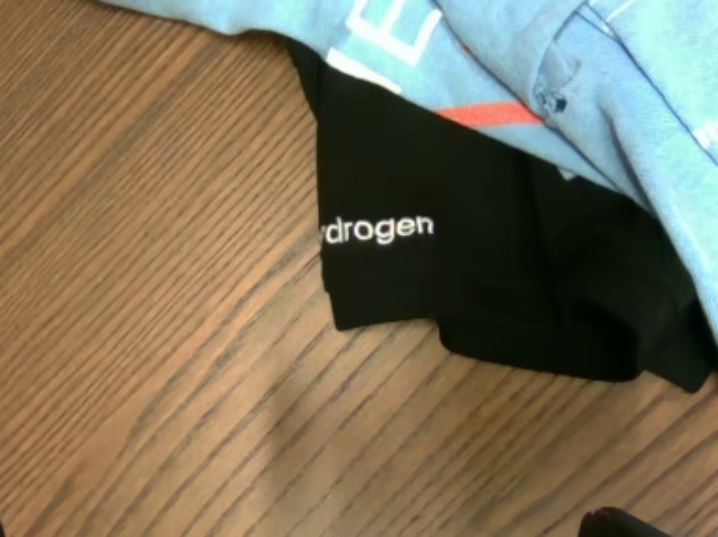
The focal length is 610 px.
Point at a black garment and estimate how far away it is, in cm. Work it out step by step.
Pixel: (543, 272)
Endpoints: (320, 186), (708, 369)
Size in the image = √((708 − 320)² + (369 − 186)²) = 429 px
True size ≈ 14.7 cm
Distance from the camera = focal length × true size ÷ size in the image = 610 × 14.7 ÷ 429 = 20.9 cm
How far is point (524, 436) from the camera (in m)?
0.220
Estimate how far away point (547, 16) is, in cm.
19.6
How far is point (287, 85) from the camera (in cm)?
24.3
